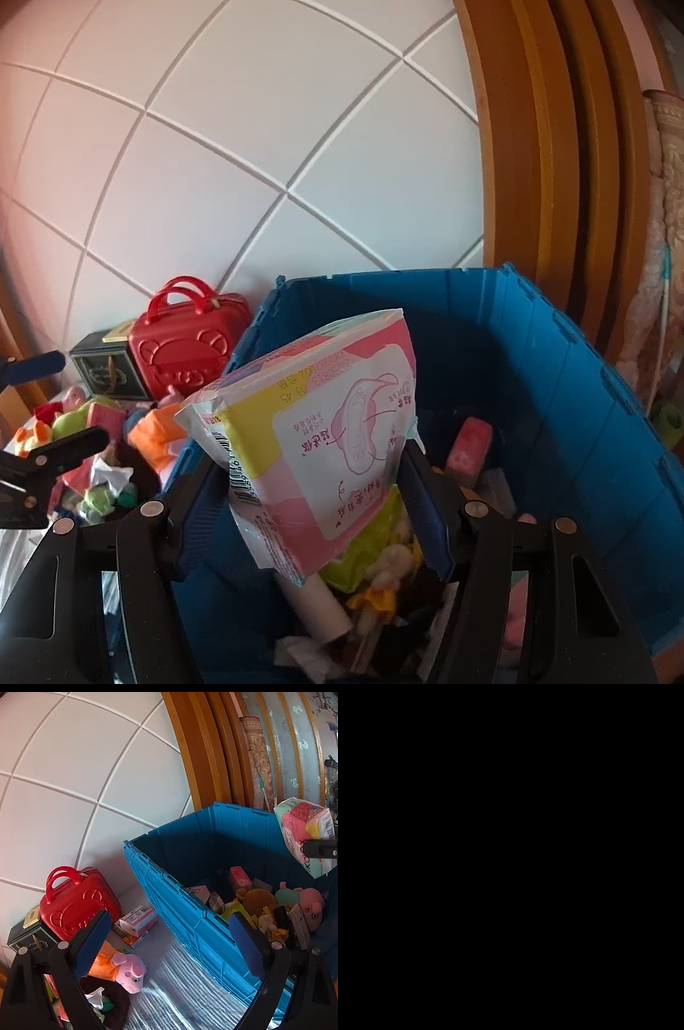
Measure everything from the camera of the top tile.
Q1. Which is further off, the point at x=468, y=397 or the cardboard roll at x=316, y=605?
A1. the point at x=468, y=397

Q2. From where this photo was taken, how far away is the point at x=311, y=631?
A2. 22.9 cm

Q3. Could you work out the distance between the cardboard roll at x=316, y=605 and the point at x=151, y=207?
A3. 84.4 cm

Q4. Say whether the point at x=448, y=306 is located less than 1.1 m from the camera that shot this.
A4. yes

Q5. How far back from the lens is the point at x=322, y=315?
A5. 56.9 cm

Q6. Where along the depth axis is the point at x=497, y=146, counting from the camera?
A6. 50.2 cm

